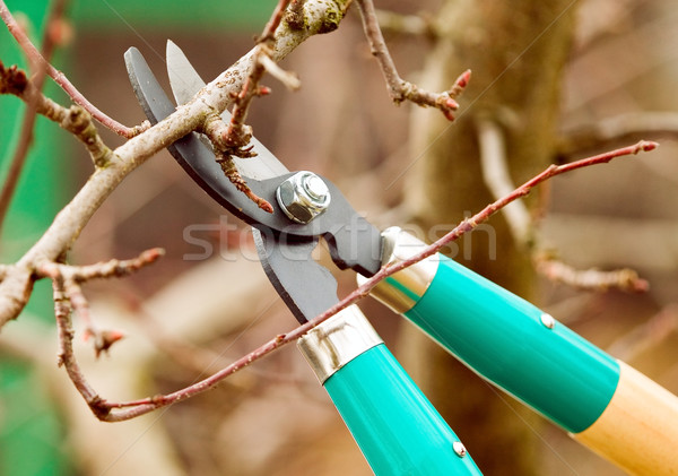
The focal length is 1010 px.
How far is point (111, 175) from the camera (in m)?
0.299
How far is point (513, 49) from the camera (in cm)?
49.0
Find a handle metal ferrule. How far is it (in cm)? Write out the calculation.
Pixel: (406, 278)
Edge pixels: (401, 313), (406, 232)
Size in the image = √((406 - 401)² + (313 - 232)²) = 81 px
True size ≈ 3.1 cm
Distance = focal length · true size / size in the image = 1010 · 3.1 / 81 = 38.7 cm
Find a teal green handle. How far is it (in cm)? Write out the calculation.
Pixel: (518, 346)
Edge pixels: (427, 290), (606, 405)
Size in the image = √((606 - 427)² + (405 - 290)²) = 213 px
True size ≈ 8.0 cm
Distance = focal length · true size / size in the image = 1010 · 8.0 / 213 = 37.9 cm
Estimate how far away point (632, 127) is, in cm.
50.3
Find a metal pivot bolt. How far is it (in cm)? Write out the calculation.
Pixel: (303, 197)
Edge pixels: (278, 200), (329, 192)
Size in the image = √((329 - 278)² + (200 - 192)²) = 52 px
True size ≈ 1.9 cm
Distance = focal length · true size / size in the image = 1010 · 1.9 / 52 = 36.9 cm
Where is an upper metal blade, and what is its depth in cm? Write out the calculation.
Pixel: (187, 93)
Edge pixels: (166, 52), (271, 178)
Size in the image = √((271 - 166)² + (178 - 52)²) = 164 px
True size ≈ 5.9 cm
Distance = focal length · true size / size in the image = 1010 · 5.9 / 164 = 36.3 cm
